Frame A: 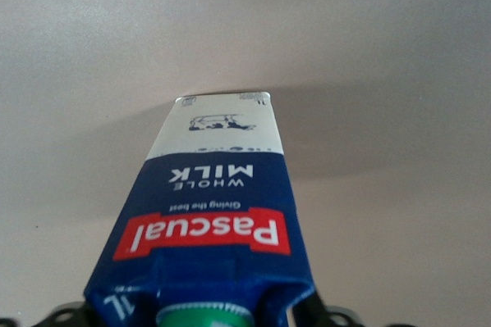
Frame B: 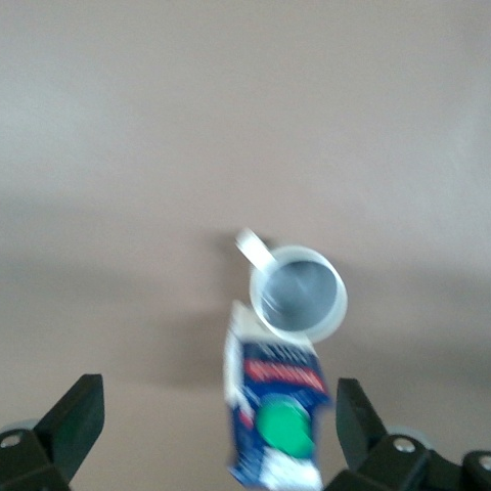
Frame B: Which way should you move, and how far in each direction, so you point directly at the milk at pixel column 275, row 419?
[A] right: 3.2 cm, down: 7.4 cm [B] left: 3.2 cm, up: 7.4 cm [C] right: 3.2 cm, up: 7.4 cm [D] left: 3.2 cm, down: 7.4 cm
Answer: A
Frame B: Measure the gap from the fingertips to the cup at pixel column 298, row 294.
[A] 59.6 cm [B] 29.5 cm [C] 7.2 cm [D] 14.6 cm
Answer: B
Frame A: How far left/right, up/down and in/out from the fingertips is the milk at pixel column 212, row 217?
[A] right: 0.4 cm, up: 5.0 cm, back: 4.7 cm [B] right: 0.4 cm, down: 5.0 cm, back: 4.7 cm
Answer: A
